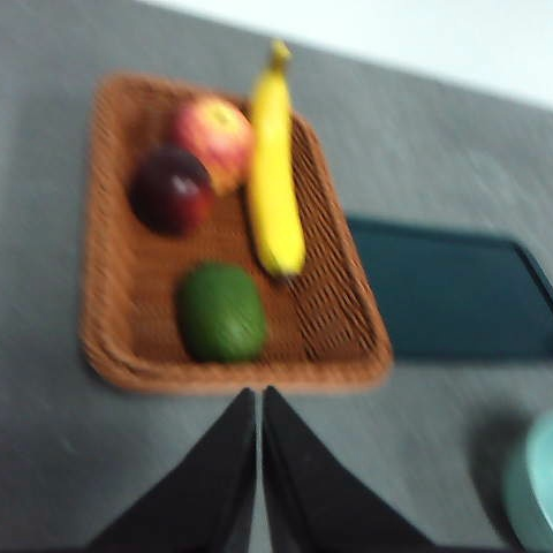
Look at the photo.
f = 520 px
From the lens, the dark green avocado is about 13 in away.
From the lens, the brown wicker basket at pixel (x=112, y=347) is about 11 in away.
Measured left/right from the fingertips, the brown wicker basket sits 3 in left.
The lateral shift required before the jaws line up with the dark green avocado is 1 in left.
